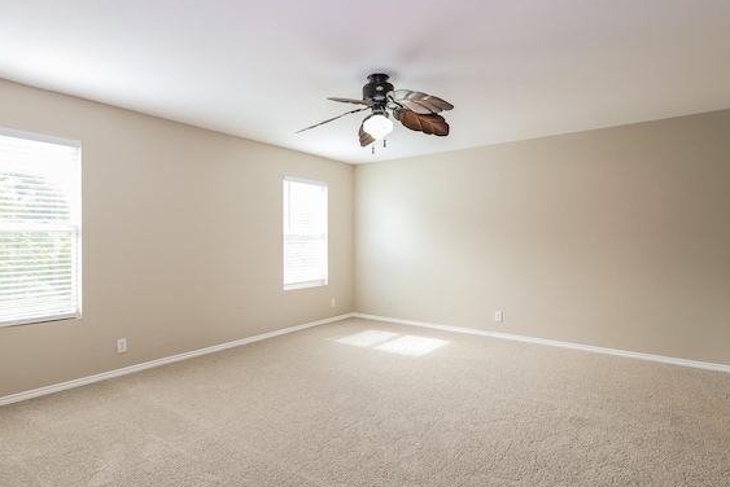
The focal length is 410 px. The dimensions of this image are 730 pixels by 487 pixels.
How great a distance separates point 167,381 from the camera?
356 centimetres

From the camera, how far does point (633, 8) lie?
7.35 feet

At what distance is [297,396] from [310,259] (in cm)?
286

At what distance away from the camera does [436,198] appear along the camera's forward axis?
5752mm

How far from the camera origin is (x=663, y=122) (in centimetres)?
427

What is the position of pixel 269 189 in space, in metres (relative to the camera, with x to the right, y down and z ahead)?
(-1.23, -0.69, 5.20)

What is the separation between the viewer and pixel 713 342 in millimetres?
4066

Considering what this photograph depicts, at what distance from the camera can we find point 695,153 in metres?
4.12

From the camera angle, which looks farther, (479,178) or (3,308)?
(479,178)

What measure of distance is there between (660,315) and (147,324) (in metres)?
5.18

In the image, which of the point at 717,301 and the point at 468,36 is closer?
the point at 468,36

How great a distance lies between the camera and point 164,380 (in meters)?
3.59

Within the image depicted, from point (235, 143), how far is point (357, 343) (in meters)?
2.79

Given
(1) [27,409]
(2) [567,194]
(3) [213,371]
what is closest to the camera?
(1) [27,409]

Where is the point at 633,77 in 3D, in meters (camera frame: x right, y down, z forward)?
(2.01, -1.25, 3.17)

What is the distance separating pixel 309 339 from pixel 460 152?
10.4ft

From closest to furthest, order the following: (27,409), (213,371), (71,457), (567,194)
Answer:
(71,457) → (27,409) → (213,371) → (567,194)

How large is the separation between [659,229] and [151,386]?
201 inches

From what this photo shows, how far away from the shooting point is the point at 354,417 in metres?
2.88

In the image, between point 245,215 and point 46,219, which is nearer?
point 46,219

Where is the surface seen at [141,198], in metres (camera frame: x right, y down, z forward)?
(-2.16, -0.43, 3.88)

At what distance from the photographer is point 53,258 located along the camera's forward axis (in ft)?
10.9

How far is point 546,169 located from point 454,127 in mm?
1318
